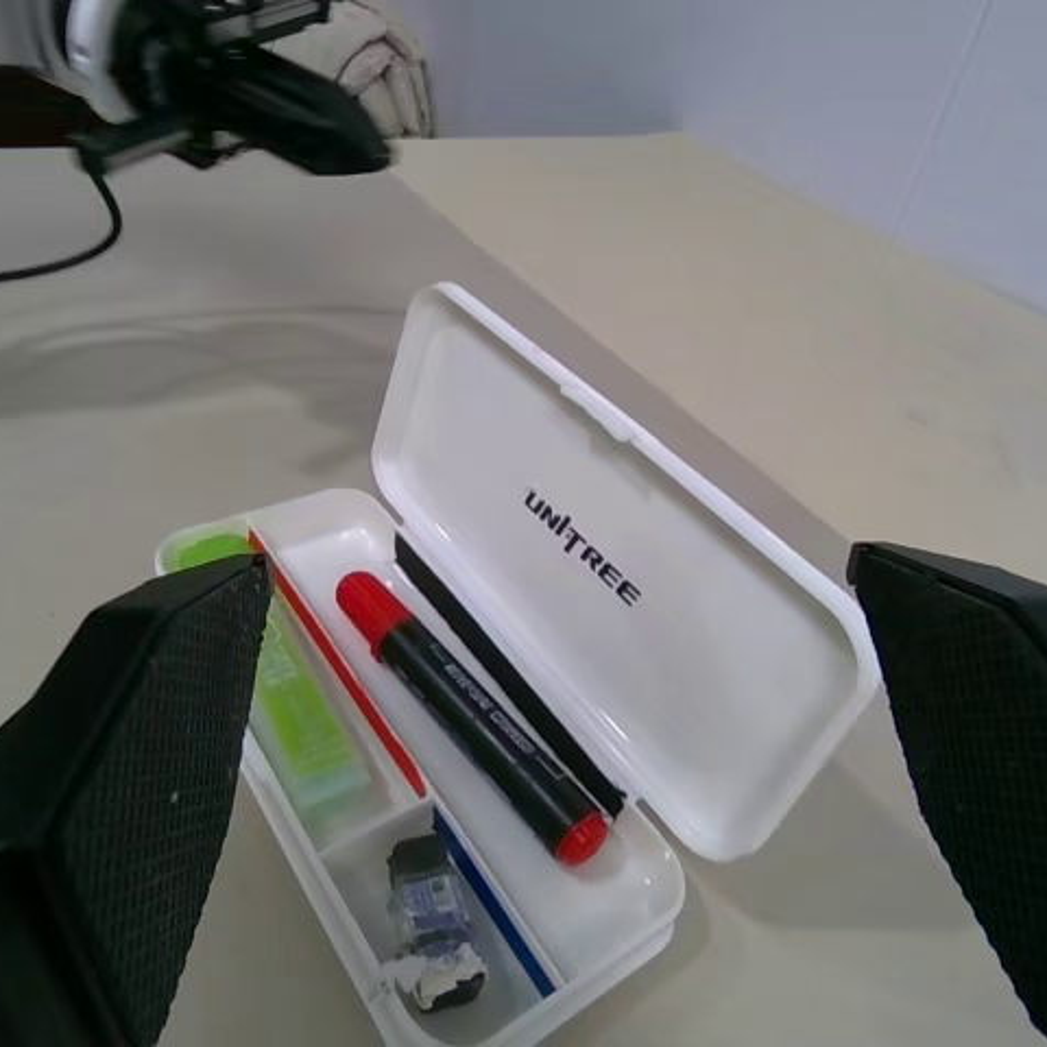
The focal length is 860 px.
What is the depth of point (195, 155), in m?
0.336
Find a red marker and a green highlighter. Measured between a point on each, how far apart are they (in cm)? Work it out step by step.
Red marker: pixel (544, 795), depth: about 25.1 cm
Green highlighter: pixel (317, 762), depth: about 25.5 cm
Gap across the image: about 6.8 cm
Depth gap = 25.5 - 25.1 = 0.4 cm
Total distance = sqrt(gap across the image^2 + depth gap^2) = sqrt(6.8^2 + 0.4^2) = 6.8 cm
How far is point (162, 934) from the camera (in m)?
0.069
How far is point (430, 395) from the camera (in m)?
0.328
